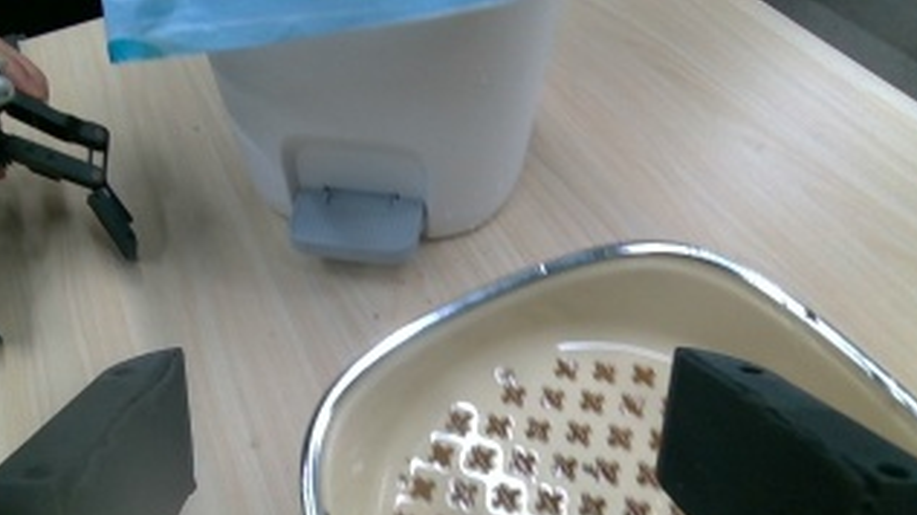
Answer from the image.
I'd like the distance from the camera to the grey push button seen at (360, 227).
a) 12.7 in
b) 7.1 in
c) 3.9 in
a) 12.7 in
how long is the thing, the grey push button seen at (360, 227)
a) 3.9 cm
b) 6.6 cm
b) 6.6 cm
